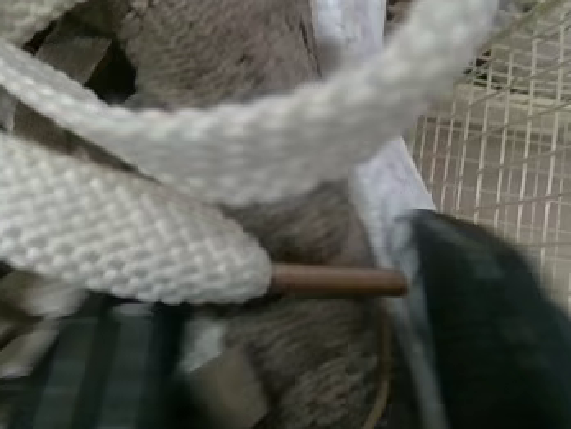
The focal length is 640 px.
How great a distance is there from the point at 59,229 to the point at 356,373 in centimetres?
4.4

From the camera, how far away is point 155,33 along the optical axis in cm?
8.0

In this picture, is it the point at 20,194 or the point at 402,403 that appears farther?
the point at 402,403

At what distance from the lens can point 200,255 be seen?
0.230ft

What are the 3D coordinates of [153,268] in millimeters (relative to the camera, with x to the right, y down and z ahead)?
(-14, 6, 67)

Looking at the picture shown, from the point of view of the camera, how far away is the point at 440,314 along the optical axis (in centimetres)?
8.4

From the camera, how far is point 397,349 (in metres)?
0.09

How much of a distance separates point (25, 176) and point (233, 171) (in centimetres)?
2.1

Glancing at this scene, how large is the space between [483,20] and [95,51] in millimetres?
48

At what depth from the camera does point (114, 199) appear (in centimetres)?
6.5

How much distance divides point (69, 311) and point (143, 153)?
30 millimetres

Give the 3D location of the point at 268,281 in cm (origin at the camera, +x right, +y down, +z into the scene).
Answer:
(-0.2, 0.8, 7.8)

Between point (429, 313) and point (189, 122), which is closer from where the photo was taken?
point (189, 122)

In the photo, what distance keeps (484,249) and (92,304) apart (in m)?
0.05

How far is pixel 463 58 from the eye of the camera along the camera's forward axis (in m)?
0.06

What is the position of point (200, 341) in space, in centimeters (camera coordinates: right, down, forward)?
(-1.0, 1.5, 7.7)

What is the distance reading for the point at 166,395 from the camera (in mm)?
69

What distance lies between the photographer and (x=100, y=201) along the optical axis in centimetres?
6.5

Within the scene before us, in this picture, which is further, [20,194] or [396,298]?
[396,298]

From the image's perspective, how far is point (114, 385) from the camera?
0.214ft

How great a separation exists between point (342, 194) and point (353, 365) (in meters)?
0.02
